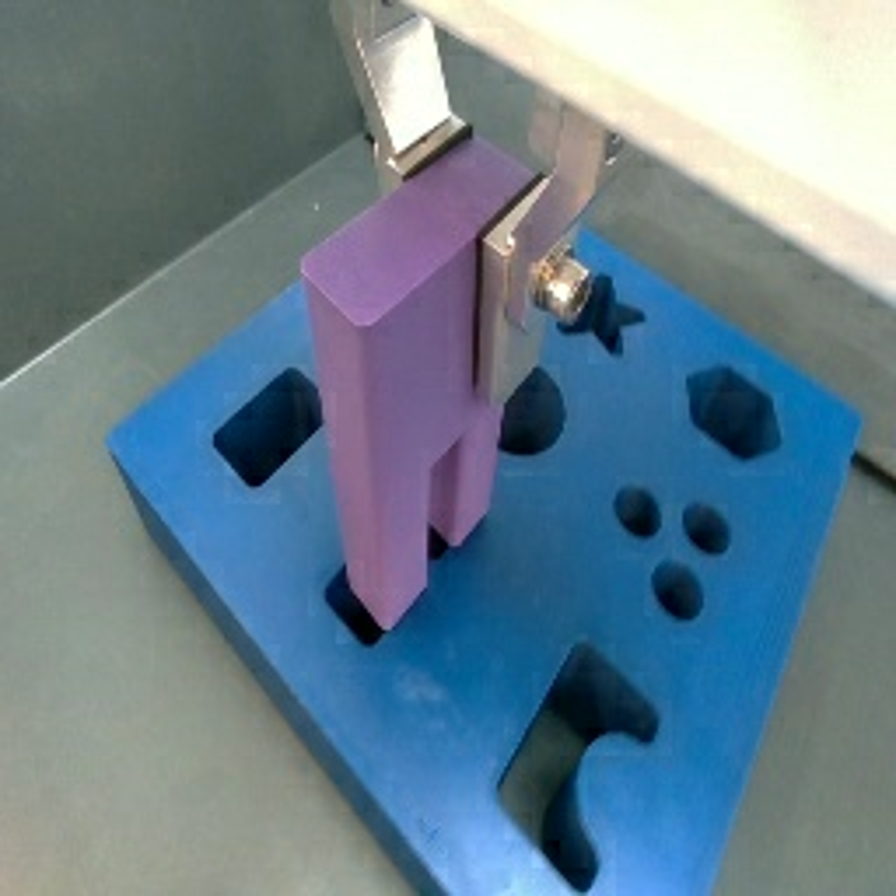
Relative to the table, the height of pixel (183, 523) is 50mm.
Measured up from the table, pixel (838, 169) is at 189mm.
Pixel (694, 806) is 49mm above the table.
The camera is 218mm above the table.
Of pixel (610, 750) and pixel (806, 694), pixel (610, 750) is higher.
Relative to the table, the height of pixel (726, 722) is 49mm.
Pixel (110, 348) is 0mm above the table.
